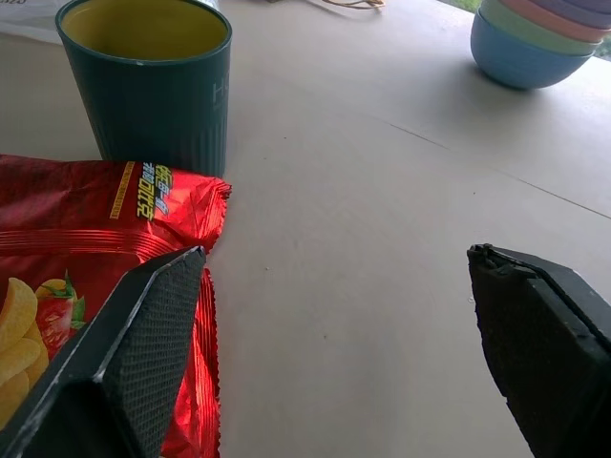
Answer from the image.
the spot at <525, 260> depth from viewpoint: 0.08 m
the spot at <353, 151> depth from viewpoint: 0.28 m
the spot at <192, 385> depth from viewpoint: 0.14 m
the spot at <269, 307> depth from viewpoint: 0.18 m
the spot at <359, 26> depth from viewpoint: 0.45 m
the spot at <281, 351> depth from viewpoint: 0.16 m
